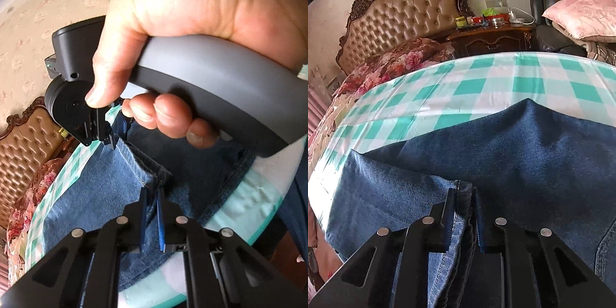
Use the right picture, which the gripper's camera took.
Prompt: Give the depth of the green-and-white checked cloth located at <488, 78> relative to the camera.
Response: The depth is 10.4 in.

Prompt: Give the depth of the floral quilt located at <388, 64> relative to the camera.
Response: The depth is 31.3 in.

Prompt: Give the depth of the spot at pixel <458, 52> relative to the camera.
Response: The depth is 33.4 in.

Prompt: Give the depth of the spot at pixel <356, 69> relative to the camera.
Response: The depth is 43.9 in.

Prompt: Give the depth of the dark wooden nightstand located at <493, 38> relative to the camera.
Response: The depth is 27.4 in.

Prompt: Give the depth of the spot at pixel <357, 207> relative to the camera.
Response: The depth is 6.8 in.

